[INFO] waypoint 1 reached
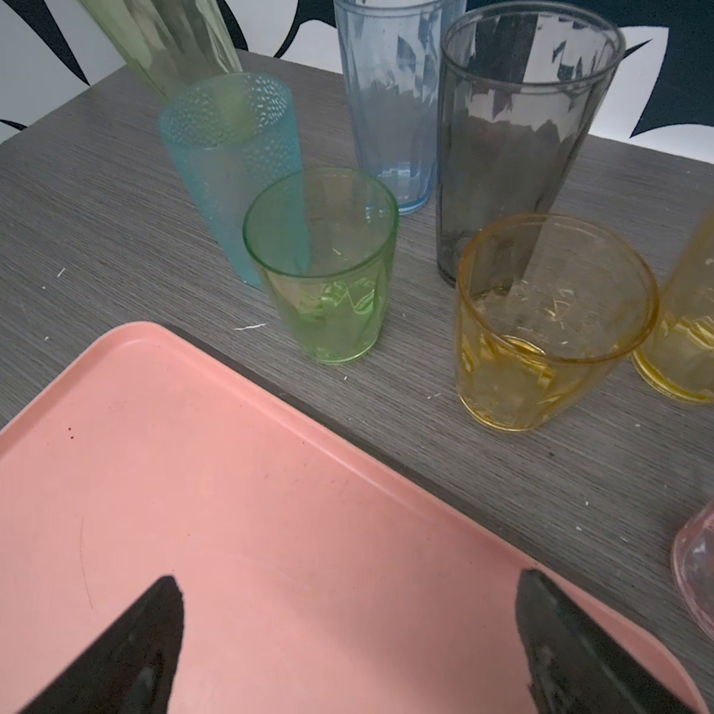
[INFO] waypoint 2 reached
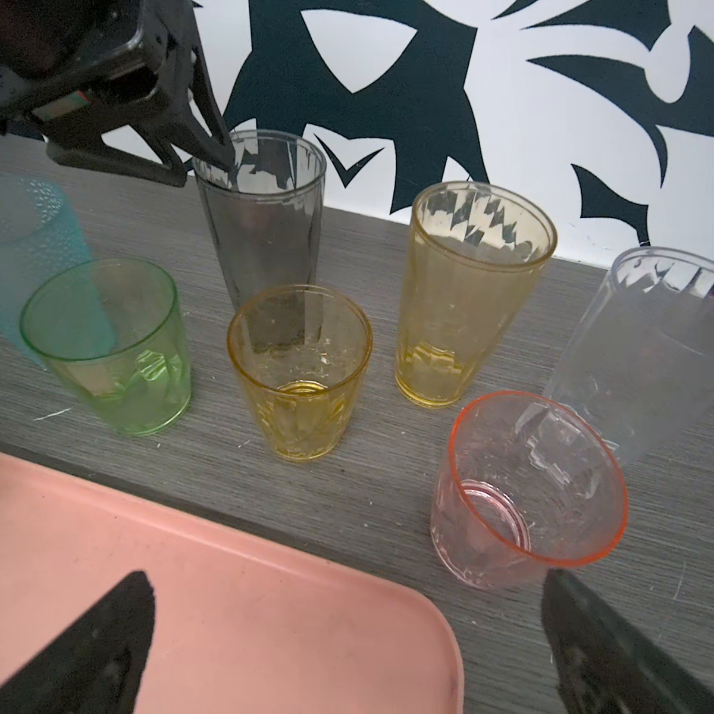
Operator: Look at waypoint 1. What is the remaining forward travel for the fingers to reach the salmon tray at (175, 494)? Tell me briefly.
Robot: 11.6 centimetres.
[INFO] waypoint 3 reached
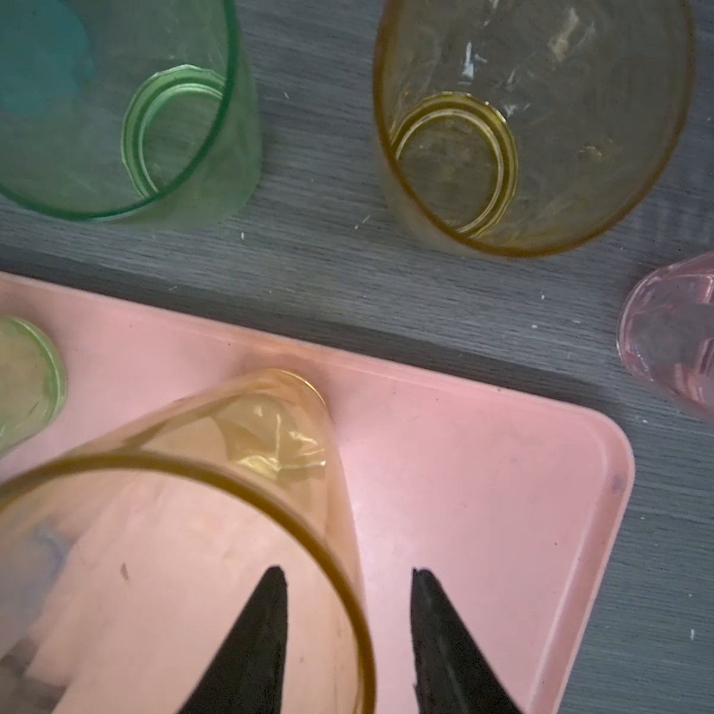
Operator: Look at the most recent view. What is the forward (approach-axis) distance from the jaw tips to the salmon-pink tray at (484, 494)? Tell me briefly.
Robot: 10.1 centimetres ahead.
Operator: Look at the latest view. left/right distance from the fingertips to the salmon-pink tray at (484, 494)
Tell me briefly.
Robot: Close to 7.5 centimetres right.
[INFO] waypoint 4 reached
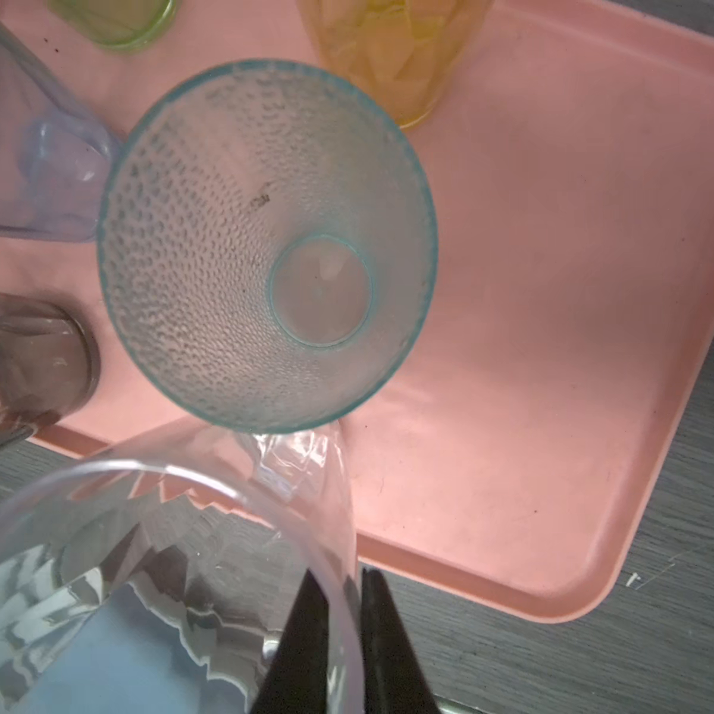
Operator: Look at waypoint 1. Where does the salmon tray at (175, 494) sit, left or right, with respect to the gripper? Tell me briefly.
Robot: Easy: left.
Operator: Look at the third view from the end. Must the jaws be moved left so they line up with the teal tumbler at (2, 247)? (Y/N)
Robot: Y
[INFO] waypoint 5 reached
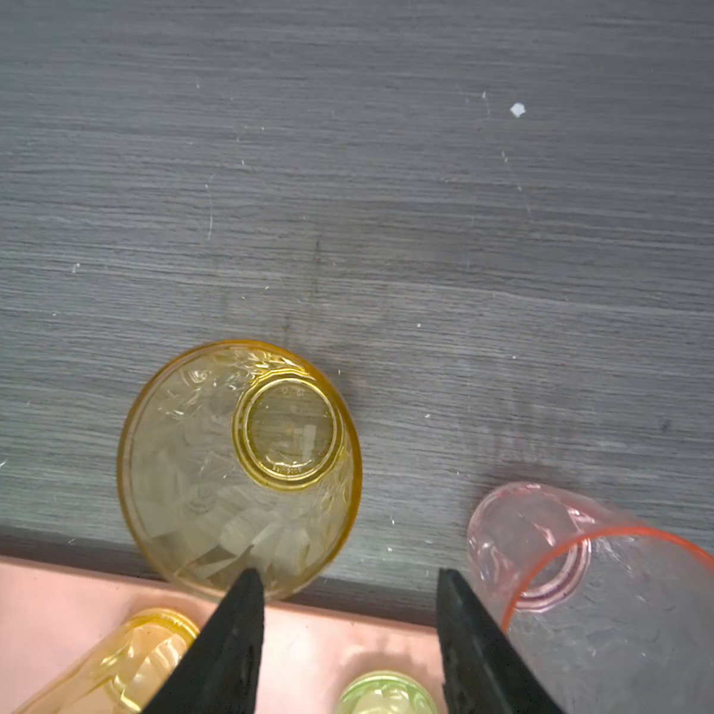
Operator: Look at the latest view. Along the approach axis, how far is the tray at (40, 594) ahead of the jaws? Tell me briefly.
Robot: The tray at (40, 594) is 8.8 centimetres ahead.
